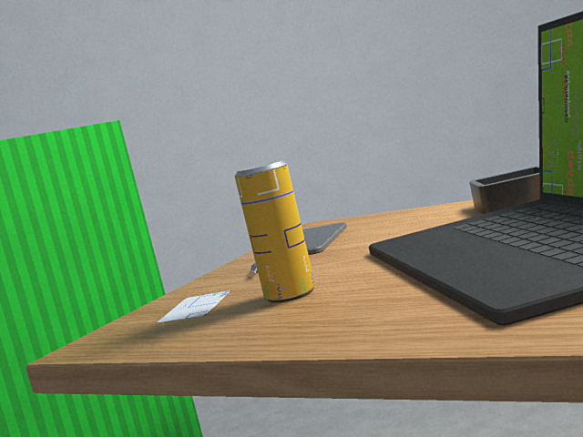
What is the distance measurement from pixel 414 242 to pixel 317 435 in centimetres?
164.2

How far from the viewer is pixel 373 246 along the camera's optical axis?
2.593 feet

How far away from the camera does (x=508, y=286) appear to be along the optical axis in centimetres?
53.4

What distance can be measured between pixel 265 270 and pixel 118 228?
2.182 ft

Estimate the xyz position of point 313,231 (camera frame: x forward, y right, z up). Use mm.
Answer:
(1001, 32, -19)

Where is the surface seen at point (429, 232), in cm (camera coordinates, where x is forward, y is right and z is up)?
(79.4, 15.6, -1.6)

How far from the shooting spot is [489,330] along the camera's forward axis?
1.591ft

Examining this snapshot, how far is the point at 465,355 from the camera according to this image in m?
0.452

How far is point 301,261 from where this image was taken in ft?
2.247

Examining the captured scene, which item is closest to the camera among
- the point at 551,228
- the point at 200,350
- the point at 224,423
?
the point at 200,350

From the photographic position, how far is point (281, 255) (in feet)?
2.216

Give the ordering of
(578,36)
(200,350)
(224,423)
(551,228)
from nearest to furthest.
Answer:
(200,350)
(551,228)
(578,36)
(224,423)

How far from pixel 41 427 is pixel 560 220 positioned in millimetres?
830

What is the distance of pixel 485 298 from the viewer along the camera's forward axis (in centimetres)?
51.8

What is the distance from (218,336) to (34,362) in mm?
195

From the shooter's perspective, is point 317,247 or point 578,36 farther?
point 317,247

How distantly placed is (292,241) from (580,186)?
1.056ft

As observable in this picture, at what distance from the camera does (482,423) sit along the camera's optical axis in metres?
2.087

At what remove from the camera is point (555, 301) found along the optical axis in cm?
49.0

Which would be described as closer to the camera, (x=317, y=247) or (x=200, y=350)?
(x=200, y=350)

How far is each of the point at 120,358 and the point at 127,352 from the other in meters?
0.013

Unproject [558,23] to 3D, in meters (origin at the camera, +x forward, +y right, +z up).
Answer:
(0.772, 0.294, 0.215)
